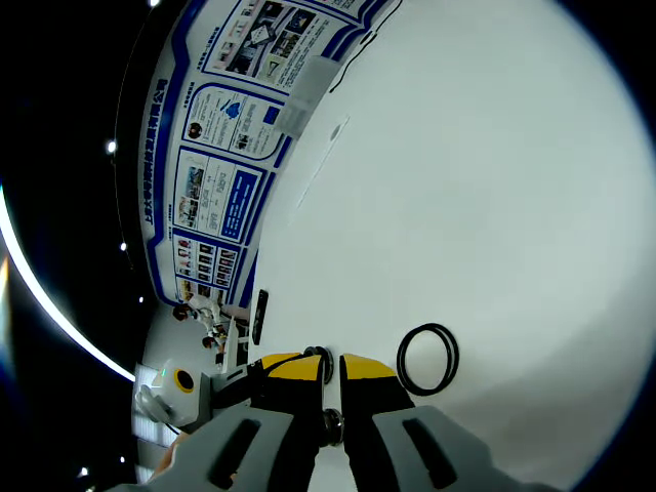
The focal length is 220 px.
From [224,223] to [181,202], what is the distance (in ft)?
2.156

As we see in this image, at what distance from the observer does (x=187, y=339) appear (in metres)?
3.274

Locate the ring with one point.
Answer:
[428,359]

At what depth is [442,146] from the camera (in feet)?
0.466

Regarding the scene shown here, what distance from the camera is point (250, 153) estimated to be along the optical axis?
77.30 inches

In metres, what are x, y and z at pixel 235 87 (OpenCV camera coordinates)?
(-0.899, -1.545, 1.417)

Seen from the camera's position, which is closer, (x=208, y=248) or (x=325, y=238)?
(x=325, y=238)

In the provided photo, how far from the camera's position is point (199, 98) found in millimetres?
1393

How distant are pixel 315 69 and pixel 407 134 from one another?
89.9 centimetres

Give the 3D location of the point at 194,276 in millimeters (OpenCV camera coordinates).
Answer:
(-2285, 363, 3064)

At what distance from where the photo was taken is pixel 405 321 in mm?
138

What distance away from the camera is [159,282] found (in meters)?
3.054

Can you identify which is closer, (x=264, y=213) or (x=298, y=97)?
(x=298, y=97)

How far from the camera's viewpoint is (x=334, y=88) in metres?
0.625

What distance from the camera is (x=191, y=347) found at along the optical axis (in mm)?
3210

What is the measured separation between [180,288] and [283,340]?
3950mm

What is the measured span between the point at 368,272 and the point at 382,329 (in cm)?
5.7

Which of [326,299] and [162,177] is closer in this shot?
[326,299]
